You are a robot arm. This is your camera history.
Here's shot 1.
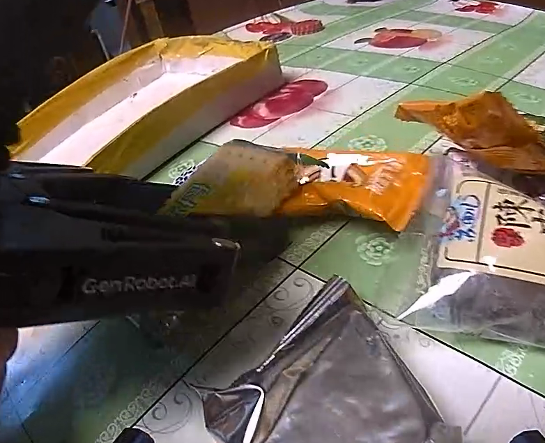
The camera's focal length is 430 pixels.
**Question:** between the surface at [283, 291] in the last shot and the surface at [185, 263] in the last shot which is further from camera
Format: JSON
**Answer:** {"answer": "surface at [283, 291] in the last shot"}

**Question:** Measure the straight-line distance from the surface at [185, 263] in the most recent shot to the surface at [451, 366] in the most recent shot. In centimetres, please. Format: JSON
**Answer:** {"answer_cm": 9.3}

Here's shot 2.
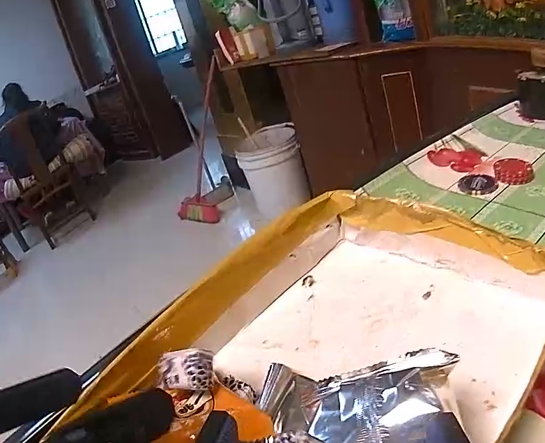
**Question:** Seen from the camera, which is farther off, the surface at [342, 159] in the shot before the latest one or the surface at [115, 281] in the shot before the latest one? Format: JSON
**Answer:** {"answer": "surface at [342, 159] in the shot before the latest one"}

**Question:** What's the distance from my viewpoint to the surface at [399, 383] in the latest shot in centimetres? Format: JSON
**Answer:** {"answer_cm": 14.6}

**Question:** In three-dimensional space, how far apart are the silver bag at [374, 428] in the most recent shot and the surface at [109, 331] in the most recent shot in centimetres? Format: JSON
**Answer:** {"answer_cm": 182.0}

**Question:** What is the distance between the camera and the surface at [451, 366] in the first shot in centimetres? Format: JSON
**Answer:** {"answer_cm": 13.0}

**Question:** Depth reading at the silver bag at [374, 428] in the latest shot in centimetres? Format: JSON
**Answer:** {"answer_cm": 13.4}

